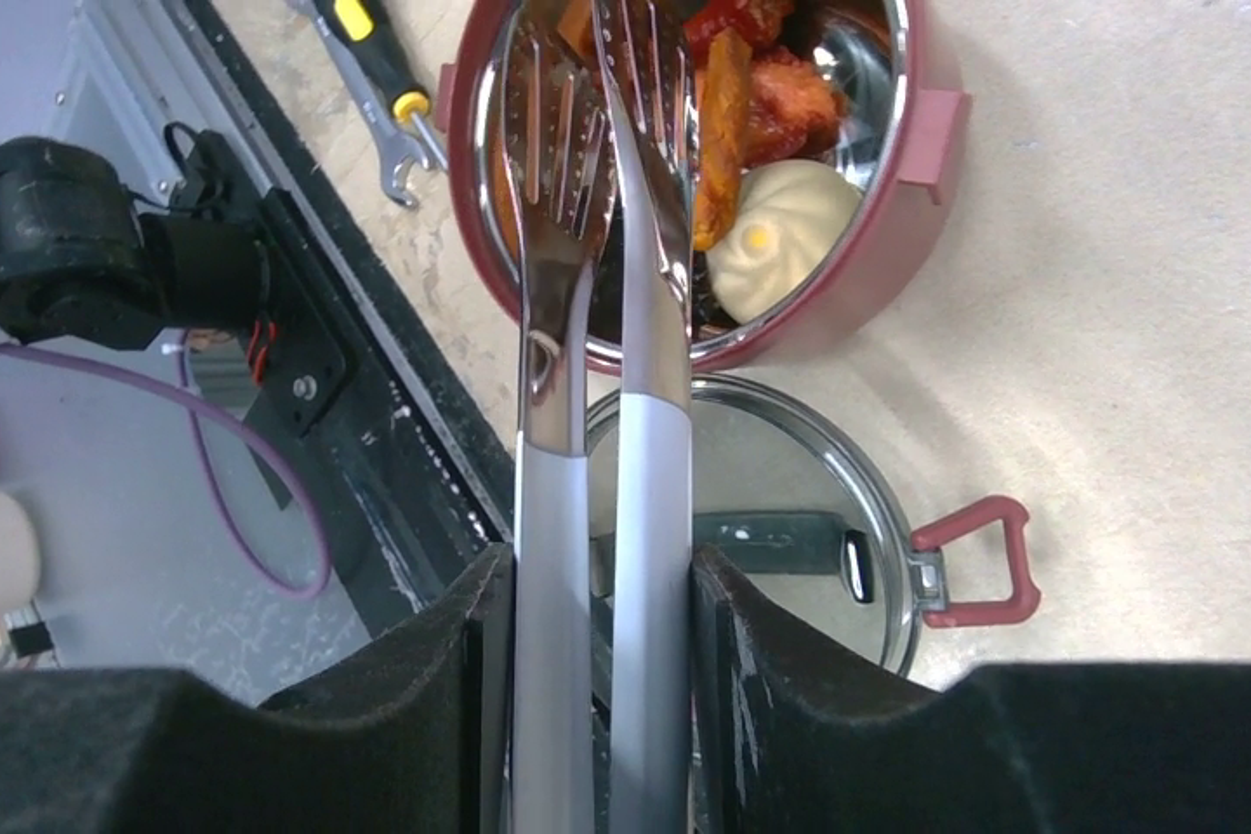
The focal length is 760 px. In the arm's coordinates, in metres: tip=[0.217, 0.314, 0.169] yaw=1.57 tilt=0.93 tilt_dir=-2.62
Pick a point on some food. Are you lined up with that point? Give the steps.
Food: pixel (796, 198)
Spot straight below the gripper: (838, 482)
Gap right in the picture ≈ -0.003 m
Gap up in the picture ≈ 0.095 m
Picture right, in the arm's axes = (cos(yaw), sin(yaw)) = (cos(1.57), sin(1.57)) = (0.001, 1.000)
Picture up, in the arm's axes = (-sin(yaw), cos(yaw)) = (-1.000, 0.001)
Move = gap right · picture right + gap up · picture up = -0.003 · (0.001, 1.000) + 0.095 · (-1.000, 0.001) = (-0.095, -0.003) m
Goal = tip + move = (0.217, 0.314) + (-0.095, -0.003) = (0.122, 0.311) m
Distance to move = √((-0.095)² + (-0.003)²) = 0.095 m
Lined up (within 0.02 m)? 0.095 ≥ 0.02, so no
